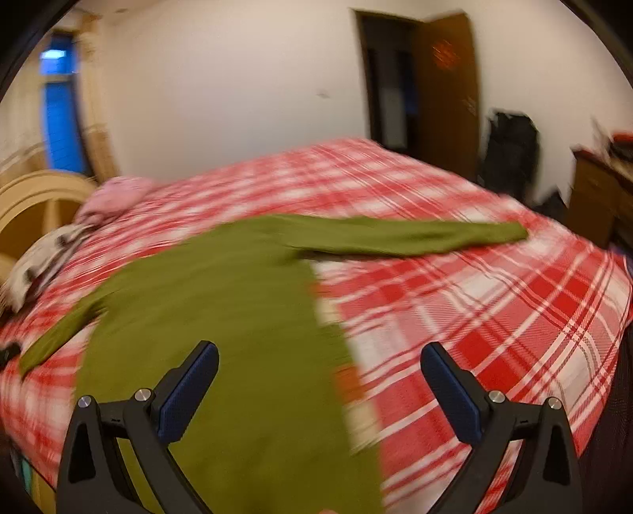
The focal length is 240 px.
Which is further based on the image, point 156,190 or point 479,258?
point 156,190

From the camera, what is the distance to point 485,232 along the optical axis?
332 millimetres

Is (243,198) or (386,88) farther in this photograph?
(386,88)

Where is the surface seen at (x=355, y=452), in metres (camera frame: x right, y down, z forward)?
(0.028, 0.139, 0.148)

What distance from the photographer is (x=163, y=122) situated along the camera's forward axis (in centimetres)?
153.9

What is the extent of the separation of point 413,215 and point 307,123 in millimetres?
2063

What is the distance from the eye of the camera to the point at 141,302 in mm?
329

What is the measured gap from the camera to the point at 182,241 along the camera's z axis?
0.51 m

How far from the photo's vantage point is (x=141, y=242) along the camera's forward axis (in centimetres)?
55.6

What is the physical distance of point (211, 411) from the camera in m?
0.19

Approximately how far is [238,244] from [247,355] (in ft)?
0.81

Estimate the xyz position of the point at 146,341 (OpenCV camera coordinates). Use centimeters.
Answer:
(-23.6, 9.4, 26.1)

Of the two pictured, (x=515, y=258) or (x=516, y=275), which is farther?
(x=515, y=258)

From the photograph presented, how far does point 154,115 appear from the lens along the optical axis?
1.46 m

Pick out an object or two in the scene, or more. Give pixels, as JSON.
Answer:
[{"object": "wooden dresser", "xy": [601, 194]}]

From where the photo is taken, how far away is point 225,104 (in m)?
1.68

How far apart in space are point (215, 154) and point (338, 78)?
4.610 ft

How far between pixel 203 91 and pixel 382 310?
2.35m
